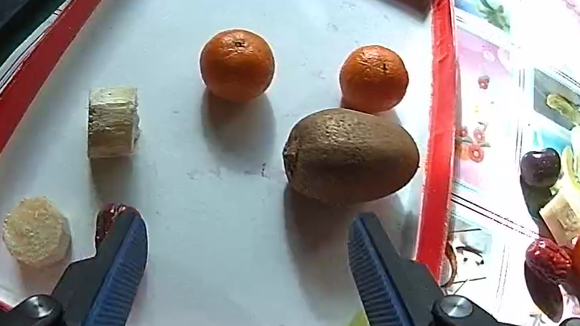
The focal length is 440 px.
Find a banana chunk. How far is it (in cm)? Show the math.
Position in the image: (115, 121)
Edge pixels: (113, 87), (113, 156)
Size in pixels = 156 − 87 = 69 px
Physical size ≈ 2.9 cm
Depth = focal length × physical size ÷ size in pixels = 440 × 2.9 ÷ 69 = 18.5 cm
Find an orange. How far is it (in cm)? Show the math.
Position in the image: (238, 66)
Edge pixels: (200, 65), (274, 65)
Size in pixels = 274 − 200 = 74 px
Physical size ≈ 3.5 cm
Depth = focal length × physical size ÷ size in pixels = 440 × 3.5 ÷ 74 = 20.8 cm
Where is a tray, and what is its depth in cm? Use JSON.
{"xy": [246, 299], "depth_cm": 17.2}
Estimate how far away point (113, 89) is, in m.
0.186
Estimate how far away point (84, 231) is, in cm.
17.6
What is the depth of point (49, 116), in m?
0.201
